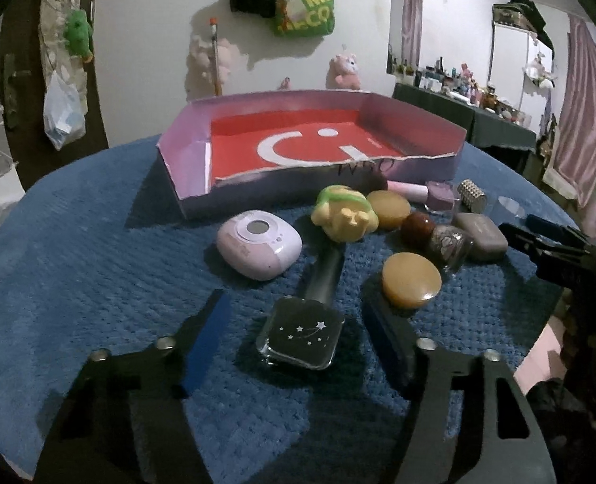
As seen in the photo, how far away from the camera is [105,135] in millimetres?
942

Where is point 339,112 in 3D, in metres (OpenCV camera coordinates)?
(0.072, -0.219, 0.372)

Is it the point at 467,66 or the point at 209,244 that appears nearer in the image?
the point at 209,244

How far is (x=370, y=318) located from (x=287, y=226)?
78 mm

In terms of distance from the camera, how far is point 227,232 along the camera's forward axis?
143mm

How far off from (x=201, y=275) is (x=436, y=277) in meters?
0.144

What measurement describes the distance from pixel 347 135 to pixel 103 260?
35.3cm

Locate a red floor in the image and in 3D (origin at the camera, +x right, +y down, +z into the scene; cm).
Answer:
[240,148], at (-7.6, -12.5, 30.2)

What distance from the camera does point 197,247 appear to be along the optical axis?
0.535 feet

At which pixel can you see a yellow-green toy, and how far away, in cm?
[344,214], 14.6 cm

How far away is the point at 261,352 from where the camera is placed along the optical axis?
0.094 metres

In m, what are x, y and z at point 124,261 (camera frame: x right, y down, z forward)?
(-0.129, 0.016, 0.148)

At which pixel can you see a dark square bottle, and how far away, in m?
(300,335), 0.099 m

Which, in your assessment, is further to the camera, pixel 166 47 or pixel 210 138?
pixel 166 47

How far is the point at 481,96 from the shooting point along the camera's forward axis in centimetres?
120.1

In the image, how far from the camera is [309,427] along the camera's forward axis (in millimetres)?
83

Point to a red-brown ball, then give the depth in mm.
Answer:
(417, 226), 157 mm

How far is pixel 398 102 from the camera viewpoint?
1.022ft

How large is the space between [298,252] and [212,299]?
2.45 inches

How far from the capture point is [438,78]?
1224mm

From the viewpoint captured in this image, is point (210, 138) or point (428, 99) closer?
point (210, 138)
